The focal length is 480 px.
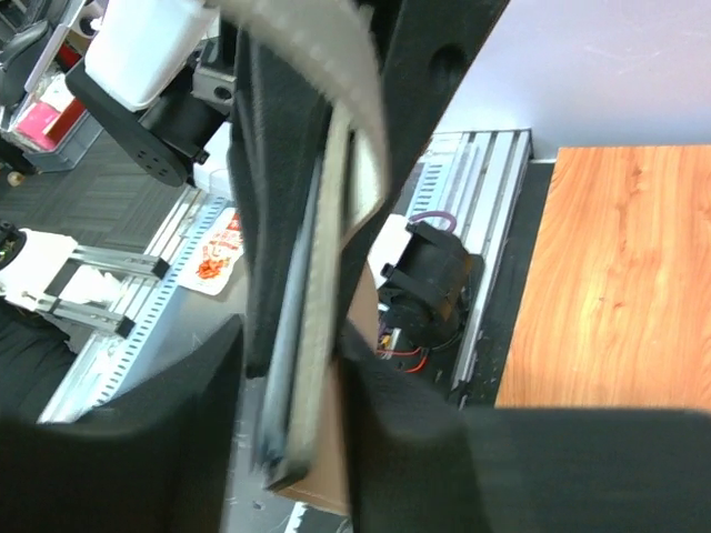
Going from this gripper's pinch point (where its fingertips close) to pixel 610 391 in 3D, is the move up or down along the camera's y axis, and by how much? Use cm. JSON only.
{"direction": "down", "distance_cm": 9.3}

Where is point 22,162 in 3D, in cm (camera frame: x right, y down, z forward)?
(-244.5, -76.5, 327.0)

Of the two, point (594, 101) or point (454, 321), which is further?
point (594, 101)

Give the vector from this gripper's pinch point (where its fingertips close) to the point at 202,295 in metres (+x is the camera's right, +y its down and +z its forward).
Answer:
(-0.210, 0.026, 0.552)

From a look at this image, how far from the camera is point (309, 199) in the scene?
98mm

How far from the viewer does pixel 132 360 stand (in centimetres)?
67.6

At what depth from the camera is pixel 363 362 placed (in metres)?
0.103

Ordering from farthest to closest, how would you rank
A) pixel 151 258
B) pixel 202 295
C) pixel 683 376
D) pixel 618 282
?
pixel 151 258 → pixel 202 295 → pixel 618 282 → pixel 683 376

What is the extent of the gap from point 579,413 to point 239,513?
539 millimetres

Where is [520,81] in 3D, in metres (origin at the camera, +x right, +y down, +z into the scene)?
(0.200, -0.226, 0.601)

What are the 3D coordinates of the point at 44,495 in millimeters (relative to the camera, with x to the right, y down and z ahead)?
(-29, 22, 42)

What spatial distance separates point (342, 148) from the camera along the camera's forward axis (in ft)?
0.286

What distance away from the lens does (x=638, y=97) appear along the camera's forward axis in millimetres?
565

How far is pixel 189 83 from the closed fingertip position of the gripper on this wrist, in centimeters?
33.4

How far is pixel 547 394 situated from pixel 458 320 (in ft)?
0.347

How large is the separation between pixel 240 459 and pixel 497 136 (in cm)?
52.9

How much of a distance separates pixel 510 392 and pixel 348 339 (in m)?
0.400

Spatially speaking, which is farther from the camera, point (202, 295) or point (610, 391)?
point (202, 295)

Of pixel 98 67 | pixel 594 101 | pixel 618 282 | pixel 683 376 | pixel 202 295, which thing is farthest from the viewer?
pixel 202 295

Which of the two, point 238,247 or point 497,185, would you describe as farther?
point 238,247

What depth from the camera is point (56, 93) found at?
2.993 meters

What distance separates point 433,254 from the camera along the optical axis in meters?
0.424

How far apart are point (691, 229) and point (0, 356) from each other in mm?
1018

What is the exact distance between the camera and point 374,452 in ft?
0.233

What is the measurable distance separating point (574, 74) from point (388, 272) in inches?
13.93

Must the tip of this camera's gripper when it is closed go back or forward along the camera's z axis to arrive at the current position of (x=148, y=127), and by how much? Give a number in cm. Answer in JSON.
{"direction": "forward", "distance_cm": 23.9}

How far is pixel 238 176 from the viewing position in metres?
0.143
